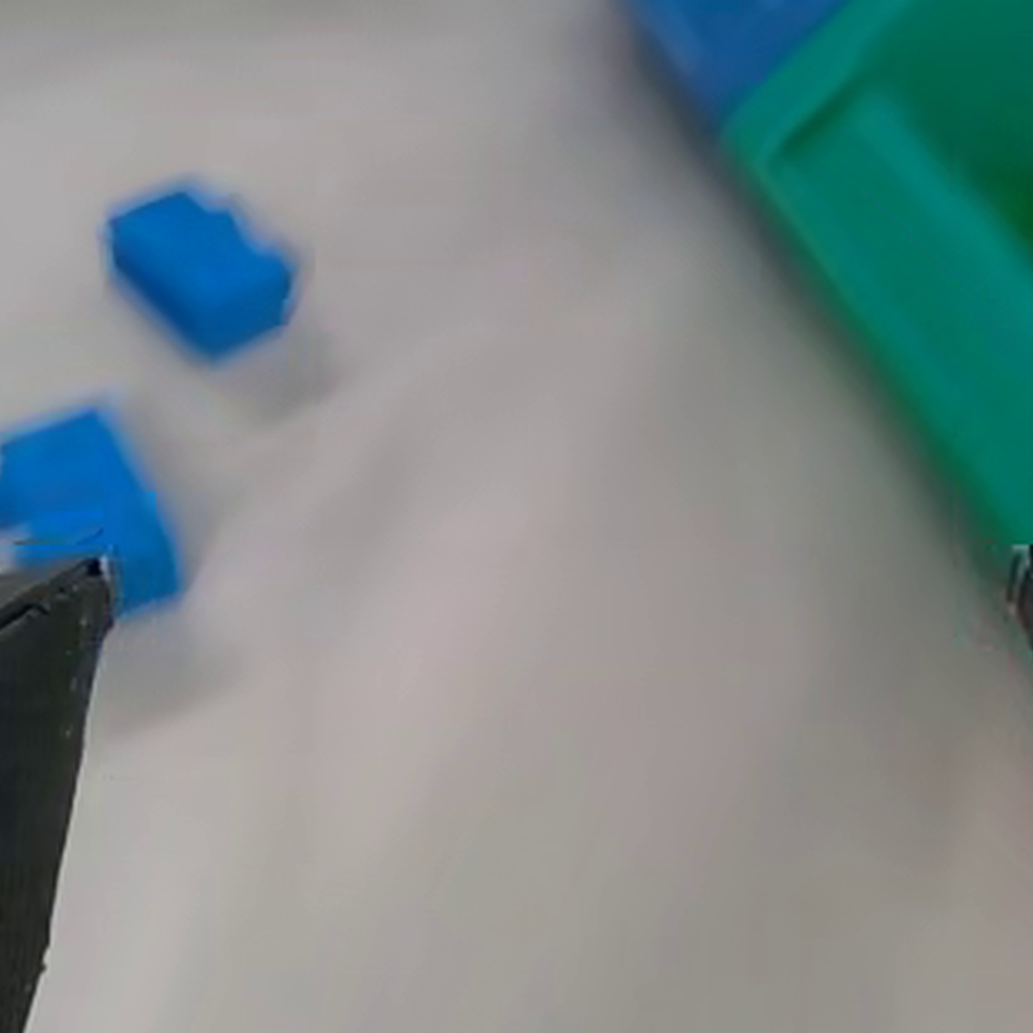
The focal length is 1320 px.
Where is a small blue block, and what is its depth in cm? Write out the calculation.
Location: (184, 250)
Edge pixels: (140, 202), (269, 331)
Size in the image = √((269 − 140)² + (331 − 202)²) = 182 px
Real size ≈ 3.4 cm
Distance = focal length × real size / size in the image = 1320 × 3.4 / 182 = 24.7 cm
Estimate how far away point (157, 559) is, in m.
0.20
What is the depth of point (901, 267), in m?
0.22
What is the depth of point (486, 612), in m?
0.21
